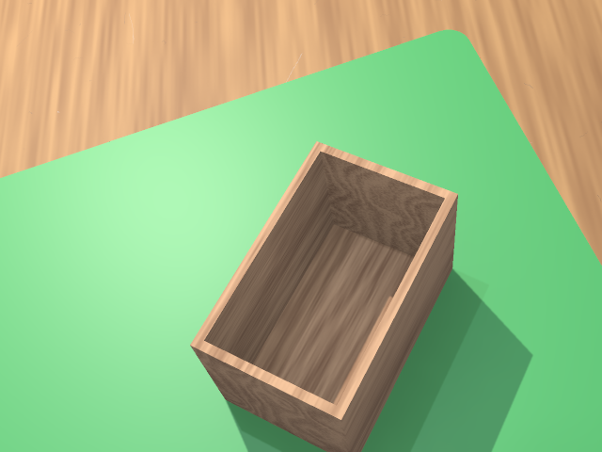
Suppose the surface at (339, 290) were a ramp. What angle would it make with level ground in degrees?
0°.
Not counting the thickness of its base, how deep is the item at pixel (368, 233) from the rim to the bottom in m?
0.052 metres.
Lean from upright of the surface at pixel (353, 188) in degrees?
0°.
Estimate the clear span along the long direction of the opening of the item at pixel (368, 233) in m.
0.079 metres.
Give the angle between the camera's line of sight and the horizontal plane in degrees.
59°.
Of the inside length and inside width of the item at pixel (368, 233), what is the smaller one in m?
0.047 metres.
